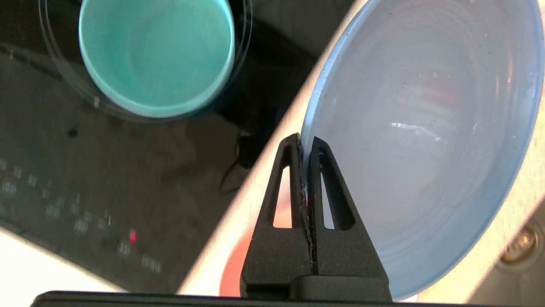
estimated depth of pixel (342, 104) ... 15.1 cm
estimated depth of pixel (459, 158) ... 20.2 cm
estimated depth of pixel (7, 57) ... 25.0 cm
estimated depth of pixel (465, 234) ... 20.8 cm
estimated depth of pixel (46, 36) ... 25.0 cm
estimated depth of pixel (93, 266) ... 28.1 cm
